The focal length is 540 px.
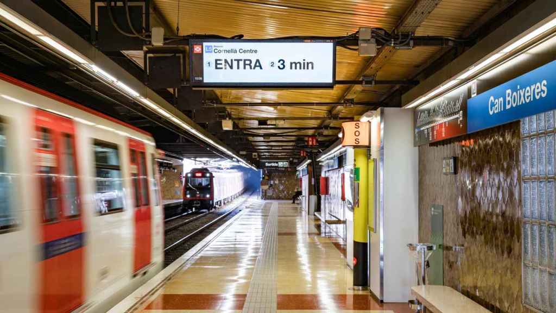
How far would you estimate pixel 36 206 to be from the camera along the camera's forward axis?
454 cm

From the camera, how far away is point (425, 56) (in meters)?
7.77

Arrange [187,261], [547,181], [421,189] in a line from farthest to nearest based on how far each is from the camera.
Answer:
[187,261], [421,189], [547,181]

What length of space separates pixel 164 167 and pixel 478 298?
681 inches

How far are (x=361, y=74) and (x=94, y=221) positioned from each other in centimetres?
505

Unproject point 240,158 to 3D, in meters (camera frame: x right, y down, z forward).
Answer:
(-1.98, 0.13, 28.17)

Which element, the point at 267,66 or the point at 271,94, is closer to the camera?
the point at 267,66

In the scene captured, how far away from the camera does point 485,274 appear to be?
521 centimetres

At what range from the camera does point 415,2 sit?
17.1 ft

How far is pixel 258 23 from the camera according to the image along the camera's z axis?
264 inches

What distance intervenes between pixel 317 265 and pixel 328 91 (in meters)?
3.52

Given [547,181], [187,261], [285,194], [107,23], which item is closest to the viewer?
[547,181]

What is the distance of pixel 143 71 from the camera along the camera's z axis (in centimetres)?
991

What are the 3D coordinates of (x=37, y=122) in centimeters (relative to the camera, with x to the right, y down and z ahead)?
(-214, -30, 479)

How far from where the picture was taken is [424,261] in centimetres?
635

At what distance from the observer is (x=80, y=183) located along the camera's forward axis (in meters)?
5.70

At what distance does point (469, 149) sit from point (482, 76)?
908mm

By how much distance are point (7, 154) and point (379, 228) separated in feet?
16.3

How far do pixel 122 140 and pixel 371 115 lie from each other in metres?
3.59

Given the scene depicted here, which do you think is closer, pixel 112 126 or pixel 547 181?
pixel 547 181

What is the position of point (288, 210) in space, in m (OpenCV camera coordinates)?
(0.64, 3.25, 32.28)

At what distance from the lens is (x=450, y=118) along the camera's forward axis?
19.6 ft

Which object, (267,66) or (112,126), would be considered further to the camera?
(112,126)
